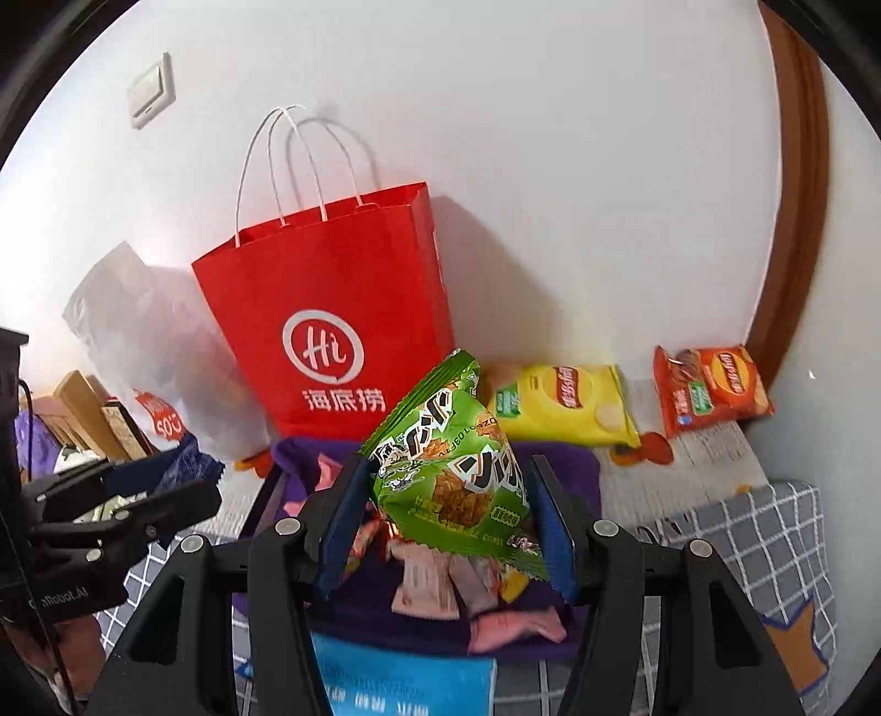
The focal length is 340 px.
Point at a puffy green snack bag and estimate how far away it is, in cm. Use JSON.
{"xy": [447, 481], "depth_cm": 9.3}
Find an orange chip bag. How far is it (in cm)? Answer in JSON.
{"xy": [705, 386], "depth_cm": 33.9}
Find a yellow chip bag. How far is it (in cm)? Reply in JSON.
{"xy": [564, 403], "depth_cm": 36.2}
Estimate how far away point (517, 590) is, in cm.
23.2
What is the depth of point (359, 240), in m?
0.230
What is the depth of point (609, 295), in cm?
36.4
